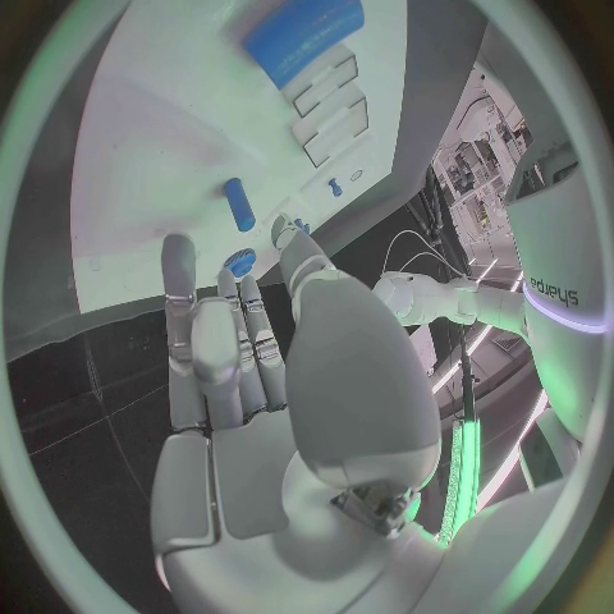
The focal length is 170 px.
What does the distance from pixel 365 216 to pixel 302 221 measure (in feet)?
1.03

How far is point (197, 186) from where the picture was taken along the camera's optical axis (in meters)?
0.12

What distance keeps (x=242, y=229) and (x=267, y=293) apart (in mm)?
906

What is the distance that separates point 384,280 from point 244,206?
308 millimetres

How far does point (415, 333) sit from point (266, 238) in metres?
1.13

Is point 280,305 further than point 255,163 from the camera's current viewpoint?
Yes

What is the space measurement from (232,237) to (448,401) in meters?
3.73

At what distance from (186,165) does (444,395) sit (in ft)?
12.20

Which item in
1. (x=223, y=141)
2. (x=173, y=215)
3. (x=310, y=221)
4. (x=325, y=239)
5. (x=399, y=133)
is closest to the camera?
(x=223, y=141)

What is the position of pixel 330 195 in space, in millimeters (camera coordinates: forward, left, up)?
(256, -48, 145)

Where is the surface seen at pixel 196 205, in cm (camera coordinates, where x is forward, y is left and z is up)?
(13.6, 10.0, 7.7)

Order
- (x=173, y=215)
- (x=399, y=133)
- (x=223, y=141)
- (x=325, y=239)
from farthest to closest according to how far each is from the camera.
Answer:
(x=325, y=239) > (x=399, y=133) > (x=173, y=215) > (x=223, y=141)

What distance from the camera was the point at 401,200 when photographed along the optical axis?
522 mm

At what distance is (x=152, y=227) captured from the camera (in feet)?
0.39

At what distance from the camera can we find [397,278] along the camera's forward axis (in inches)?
13.98

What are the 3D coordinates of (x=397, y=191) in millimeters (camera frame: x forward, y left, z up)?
(421, -286, 274)

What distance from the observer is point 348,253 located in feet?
2.58

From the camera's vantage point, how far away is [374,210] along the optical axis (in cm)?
48.7

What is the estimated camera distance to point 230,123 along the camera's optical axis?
90 mm

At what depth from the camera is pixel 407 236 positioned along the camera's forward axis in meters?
0.73

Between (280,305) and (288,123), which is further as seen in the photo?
(280,305)

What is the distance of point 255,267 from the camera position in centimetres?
37.6

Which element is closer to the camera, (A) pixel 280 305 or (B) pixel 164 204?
(B) pixel 164 204
